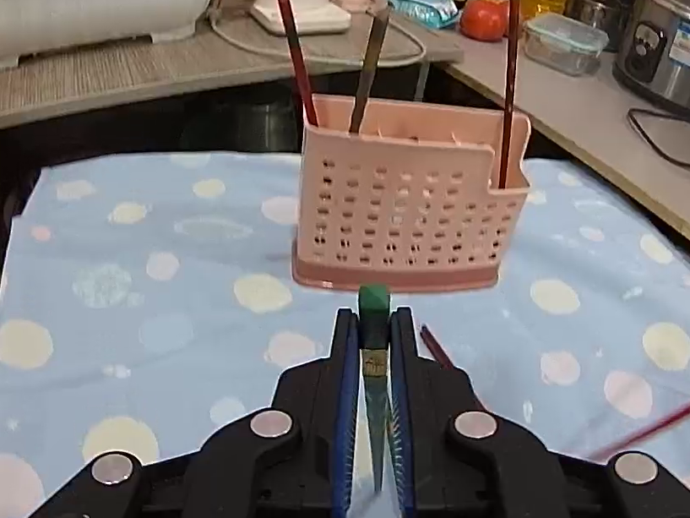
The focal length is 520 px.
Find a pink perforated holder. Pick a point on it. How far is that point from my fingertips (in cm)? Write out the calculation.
Where the fingertips would meet: at (372, 323), depth ≈ 13.1 cm
Pink perforated holder: at (406, 215), depth ≈ 39.7 cm
Ahead = object depth - fingertip depth = 39.7 - 13.1 = 26.6 cm
Right of the fingertips ≈ 2.6 cm
Down from the fingertips ≈ -1.4 cm
Straight-line distance = sqrt(ahead^2 + right^2 + down^2) = sqrt(26.6^2 + 2.6^2 + (-1.4)^2) = 26.8 cm
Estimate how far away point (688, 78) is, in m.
0.784
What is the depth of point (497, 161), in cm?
44.1
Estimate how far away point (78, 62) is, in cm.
59.7
